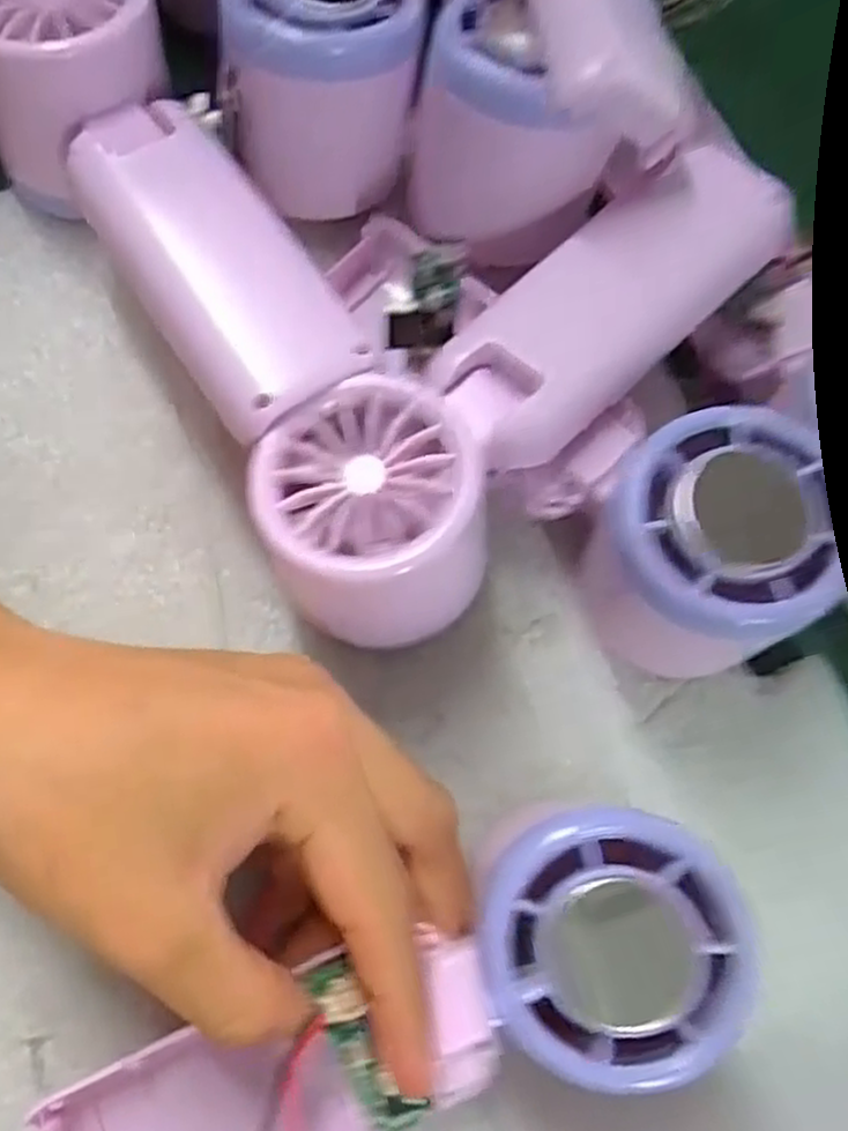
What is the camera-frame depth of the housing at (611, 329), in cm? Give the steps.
Edge pixels: (476, 438), (769, 174)
Physical size across the view: about 10.4 cm
Size in pixels = sqrt((769 - 476)^2 + (438 - 174)^2) = 394 px
Focal length: about 890 px
Depth = focal length * physical size / size in pixels = 890 * 10.4 / 394 = 23.5 cm
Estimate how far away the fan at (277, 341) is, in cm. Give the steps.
Edge pixels: (161, 99), (448, 628)
Physical size across the view: about 16.6 cm
Size in pixels = sqrt((448 - 161)^2 + (628 - 99)^2) = 602 px
Depth = focal length * physical size / size in pixels = 890 * 16.6 / 602 = 24.5 cm
